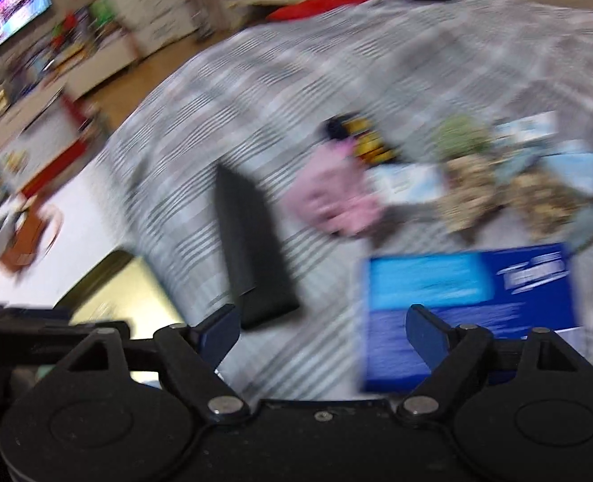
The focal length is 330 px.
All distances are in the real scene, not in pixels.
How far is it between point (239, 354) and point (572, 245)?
0.313m

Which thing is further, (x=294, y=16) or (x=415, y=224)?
(x=294, y=16)

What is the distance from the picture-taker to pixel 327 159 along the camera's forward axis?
0.977 feet

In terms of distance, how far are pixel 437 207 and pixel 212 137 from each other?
0.330m

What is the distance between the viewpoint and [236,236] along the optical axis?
10.69 inches

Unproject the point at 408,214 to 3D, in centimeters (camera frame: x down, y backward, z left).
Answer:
(-2.4, -29.1, -10.2)

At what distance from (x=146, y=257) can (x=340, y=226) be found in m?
0.284

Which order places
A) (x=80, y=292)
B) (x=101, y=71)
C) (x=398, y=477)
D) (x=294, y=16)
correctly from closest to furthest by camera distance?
(x=398, y=477), (x=80, y=292), (x=294, y=16), (x=101, y=71)

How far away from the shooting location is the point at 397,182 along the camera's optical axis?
0.955ft

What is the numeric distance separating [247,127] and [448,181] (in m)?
0.301

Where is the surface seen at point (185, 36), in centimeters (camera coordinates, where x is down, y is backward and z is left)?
(-165.1, -225.9, 95.2)

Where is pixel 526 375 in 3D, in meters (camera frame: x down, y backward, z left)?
(0.031, -0.058, -0.051)

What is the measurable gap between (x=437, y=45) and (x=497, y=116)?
0.211 m

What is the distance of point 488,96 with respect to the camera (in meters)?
0.376

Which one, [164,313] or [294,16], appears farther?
[294,16]

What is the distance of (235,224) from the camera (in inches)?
10.97

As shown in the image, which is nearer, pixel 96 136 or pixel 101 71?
pixel 96 136

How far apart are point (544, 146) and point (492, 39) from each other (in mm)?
337

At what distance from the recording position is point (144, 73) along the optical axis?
199.3cm

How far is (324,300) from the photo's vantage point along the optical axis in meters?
0.279

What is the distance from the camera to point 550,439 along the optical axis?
1.44 inches

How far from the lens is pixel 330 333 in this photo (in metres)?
0.264

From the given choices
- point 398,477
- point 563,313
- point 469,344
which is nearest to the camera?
point 398,477
